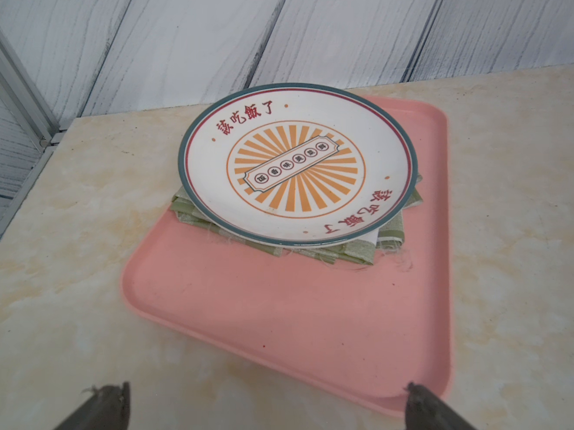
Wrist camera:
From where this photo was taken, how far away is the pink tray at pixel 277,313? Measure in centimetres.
19 centimetres

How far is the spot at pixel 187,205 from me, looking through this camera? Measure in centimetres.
23 centimetres

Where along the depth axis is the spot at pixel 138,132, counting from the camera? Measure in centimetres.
34 centimetres

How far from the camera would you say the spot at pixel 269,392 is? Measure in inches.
7 inches

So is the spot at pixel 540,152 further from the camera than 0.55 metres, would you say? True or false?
false

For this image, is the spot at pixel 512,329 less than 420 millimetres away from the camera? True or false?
true

